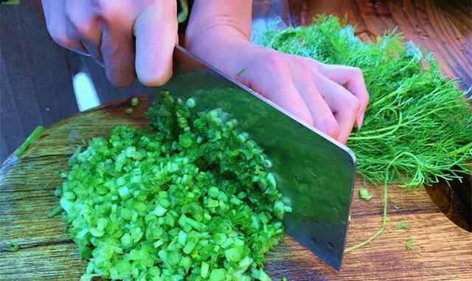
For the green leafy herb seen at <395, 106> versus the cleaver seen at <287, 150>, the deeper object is the green leafy herb.
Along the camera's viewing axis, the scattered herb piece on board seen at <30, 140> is 55.4 cm out.
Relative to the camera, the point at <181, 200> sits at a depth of 48.0 cm.
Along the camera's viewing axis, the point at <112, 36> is 48.3 cm out.
